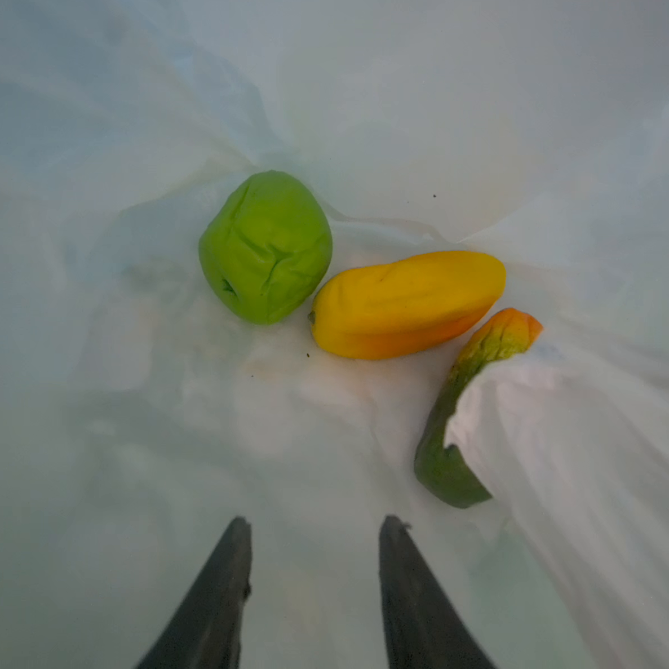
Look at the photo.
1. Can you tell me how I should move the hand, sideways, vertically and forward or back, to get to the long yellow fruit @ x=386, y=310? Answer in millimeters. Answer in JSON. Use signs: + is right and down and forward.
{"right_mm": 42, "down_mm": 0, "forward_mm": 121}
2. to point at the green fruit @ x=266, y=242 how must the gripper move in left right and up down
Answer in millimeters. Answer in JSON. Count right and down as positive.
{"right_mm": -21, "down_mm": -36}
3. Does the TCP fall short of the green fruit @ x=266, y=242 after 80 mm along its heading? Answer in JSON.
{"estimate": true}
